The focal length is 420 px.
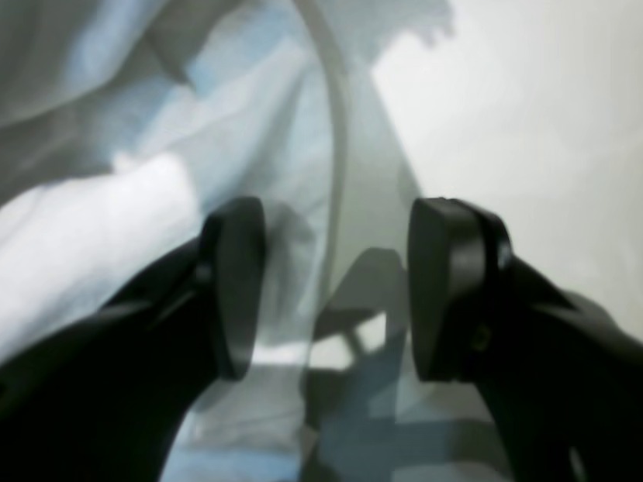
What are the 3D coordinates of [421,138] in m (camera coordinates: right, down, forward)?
(0.029, -0.030, 0.121)

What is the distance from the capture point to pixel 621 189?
0.421 ft

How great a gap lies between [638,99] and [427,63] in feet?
0.25

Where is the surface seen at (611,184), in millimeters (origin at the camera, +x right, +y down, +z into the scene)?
(92, -18, 128)

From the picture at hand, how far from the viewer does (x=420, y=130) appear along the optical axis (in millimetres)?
122

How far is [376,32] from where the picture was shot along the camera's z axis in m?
0.12

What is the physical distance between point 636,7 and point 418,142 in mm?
98

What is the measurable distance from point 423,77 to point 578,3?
0.211 ft

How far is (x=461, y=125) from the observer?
0.404 feet

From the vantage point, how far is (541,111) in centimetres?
12.8

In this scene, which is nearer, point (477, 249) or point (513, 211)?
point (477, 249)

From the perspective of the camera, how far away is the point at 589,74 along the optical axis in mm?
133

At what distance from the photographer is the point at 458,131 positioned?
0.12 m

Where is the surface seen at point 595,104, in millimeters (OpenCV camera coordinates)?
(89, -44, 131)

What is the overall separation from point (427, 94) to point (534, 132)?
0.04 m

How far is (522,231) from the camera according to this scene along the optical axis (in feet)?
0.40

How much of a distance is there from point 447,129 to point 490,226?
5.2 cm

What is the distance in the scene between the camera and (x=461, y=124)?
12.3 cm

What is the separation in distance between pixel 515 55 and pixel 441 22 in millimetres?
26
